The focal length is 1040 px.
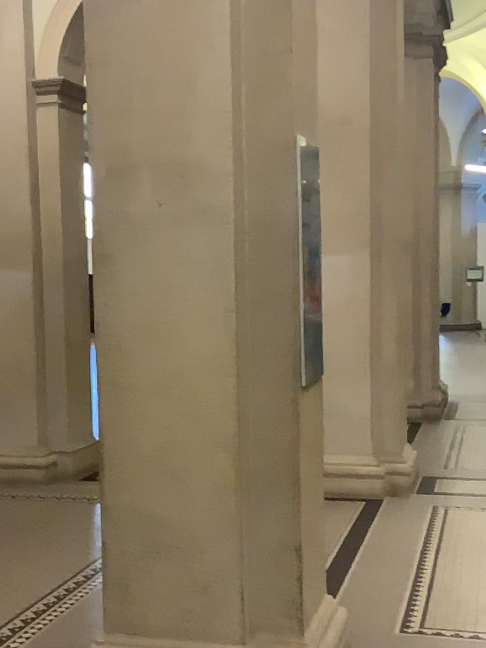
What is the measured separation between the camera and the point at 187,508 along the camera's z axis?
3671 millimetres

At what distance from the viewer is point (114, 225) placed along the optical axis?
3.66 m

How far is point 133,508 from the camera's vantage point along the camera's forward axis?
3.72 metres

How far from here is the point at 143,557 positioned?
3719 mm

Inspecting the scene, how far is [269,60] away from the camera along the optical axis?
12.0 ft

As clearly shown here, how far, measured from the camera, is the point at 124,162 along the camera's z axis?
12.0ft

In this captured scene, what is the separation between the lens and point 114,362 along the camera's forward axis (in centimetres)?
372

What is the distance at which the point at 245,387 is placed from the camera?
12.1ft

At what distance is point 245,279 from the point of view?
12.0 feet
